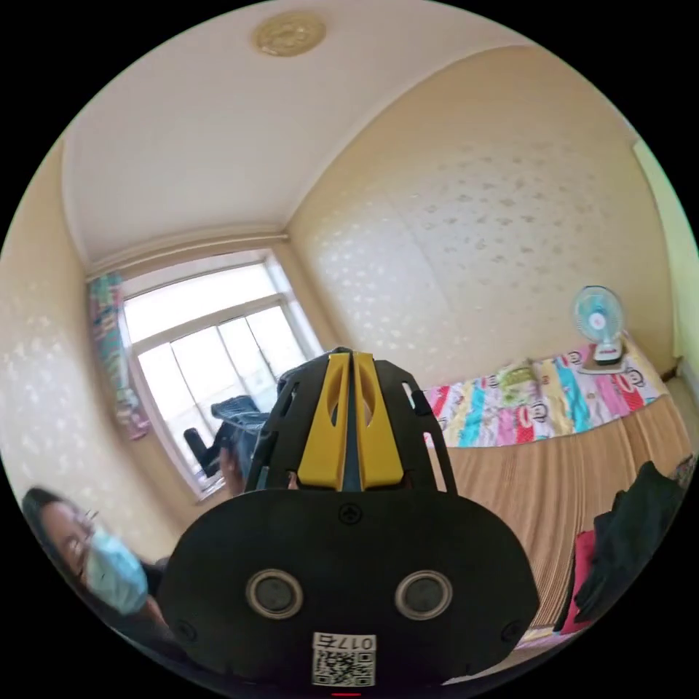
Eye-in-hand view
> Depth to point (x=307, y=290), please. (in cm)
approx. 238.0cm
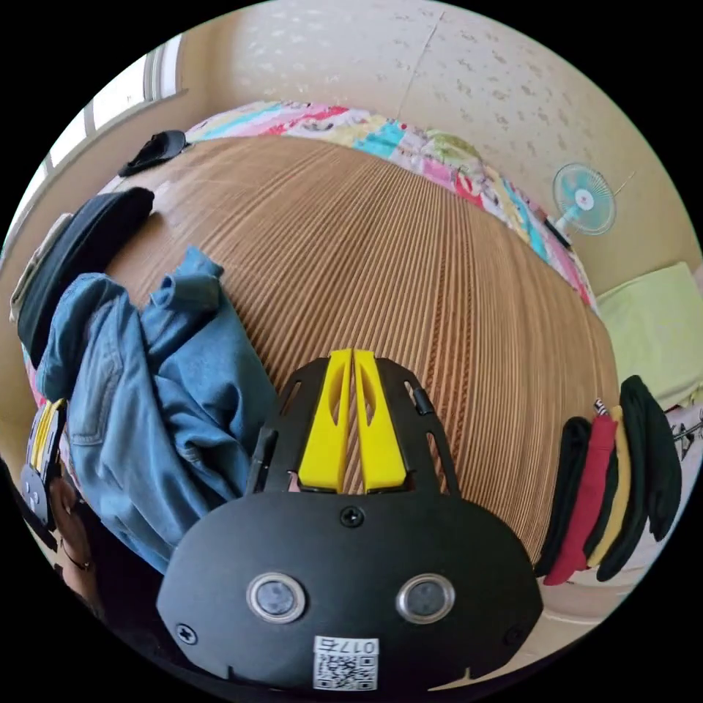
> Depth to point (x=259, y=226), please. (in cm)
approx. 23.5cm
